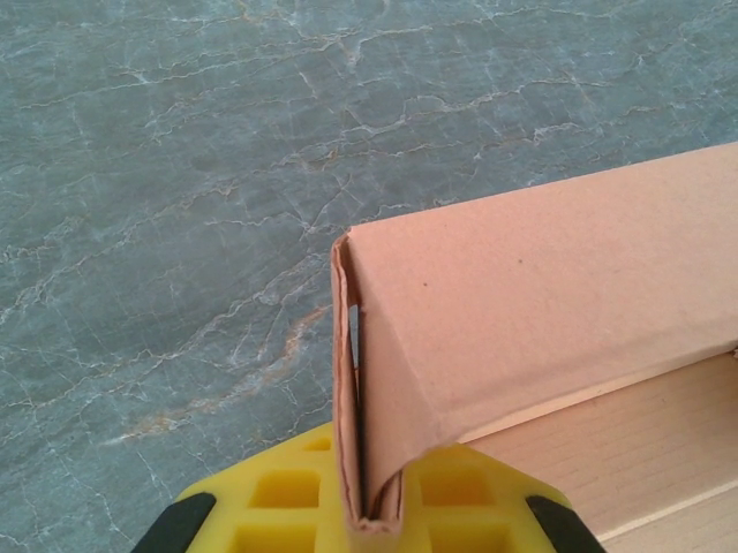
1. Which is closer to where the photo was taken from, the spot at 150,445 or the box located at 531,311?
the box located at 531,311
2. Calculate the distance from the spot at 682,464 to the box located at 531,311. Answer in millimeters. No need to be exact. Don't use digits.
one hundred twenty-eight millimetres
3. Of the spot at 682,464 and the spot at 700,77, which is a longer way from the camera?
the spot at 700,77
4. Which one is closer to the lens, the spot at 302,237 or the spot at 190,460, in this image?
the spot at 190,460
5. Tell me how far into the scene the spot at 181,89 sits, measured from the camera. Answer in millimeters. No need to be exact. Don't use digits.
two hundred eighty-two millimetres
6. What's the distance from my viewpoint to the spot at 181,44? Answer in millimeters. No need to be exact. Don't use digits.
two hundred ninety-four millimetres
